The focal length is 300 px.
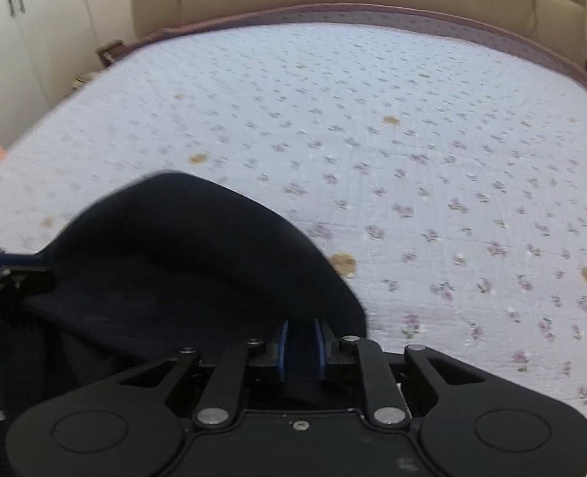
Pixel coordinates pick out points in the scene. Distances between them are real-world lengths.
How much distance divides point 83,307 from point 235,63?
0.57 m

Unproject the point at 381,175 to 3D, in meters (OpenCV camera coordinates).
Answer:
(0.085, -0.062, 0.279)

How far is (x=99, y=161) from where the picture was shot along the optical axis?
36.3 cm

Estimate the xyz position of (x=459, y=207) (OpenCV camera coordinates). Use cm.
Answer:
(15.1, -3.0, 24.5)

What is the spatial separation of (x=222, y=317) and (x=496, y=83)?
0.68 metres

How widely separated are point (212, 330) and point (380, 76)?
0.49 m

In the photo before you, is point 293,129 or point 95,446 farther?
point 293,129

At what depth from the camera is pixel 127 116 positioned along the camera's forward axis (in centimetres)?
45.0

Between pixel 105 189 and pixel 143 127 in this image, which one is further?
pixel 143 127

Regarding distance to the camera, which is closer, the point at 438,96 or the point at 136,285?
the point at 136,285

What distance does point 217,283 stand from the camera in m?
0.16

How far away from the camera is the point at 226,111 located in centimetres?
40.0

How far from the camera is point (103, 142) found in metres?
0.40

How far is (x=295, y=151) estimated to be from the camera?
0.31 metres

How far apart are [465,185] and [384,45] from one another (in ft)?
1.78

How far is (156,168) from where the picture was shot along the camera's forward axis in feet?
1.07

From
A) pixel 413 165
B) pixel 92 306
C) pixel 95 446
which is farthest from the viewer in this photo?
pixel 413 165

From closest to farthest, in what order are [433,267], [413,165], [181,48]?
[433,267] → [413,165] → [181,48]

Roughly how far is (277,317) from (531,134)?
0.47 meters

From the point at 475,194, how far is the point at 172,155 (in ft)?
1.12

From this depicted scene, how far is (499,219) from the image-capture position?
233 mm

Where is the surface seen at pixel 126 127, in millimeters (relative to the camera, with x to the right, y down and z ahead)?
(-278, -187, 420)

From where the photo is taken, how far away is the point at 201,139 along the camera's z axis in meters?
0.35
